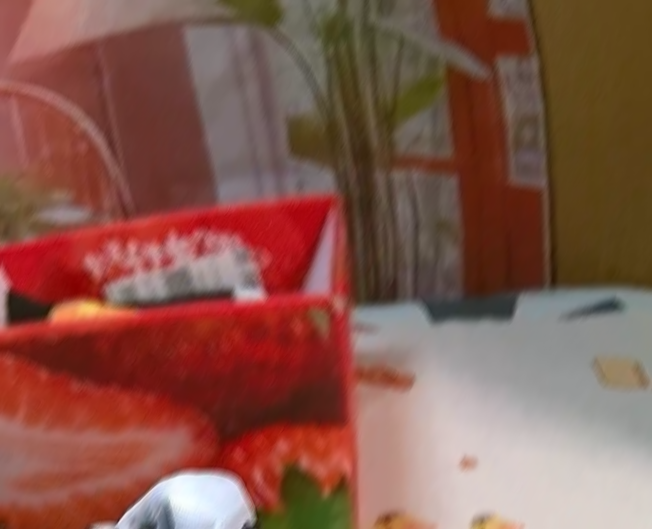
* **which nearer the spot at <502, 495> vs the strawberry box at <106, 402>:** The strawberry box at <106, 402>.
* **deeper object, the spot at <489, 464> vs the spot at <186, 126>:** The spot at <186, 126>.
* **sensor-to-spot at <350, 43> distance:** 69.2 centimeters.
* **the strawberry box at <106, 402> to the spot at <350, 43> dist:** 56.4 centimeters.
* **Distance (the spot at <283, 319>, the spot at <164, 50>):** 56.9 centimeters.
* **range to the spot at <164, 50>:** 70.0 centimeters.
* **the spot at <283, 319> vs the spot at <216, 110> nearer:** The spot at <283, 319>.
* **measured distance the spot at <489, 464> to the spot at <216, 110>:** 55.2 centimeters.
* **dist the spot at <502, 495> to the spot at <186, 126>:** 59.2 centimeters.
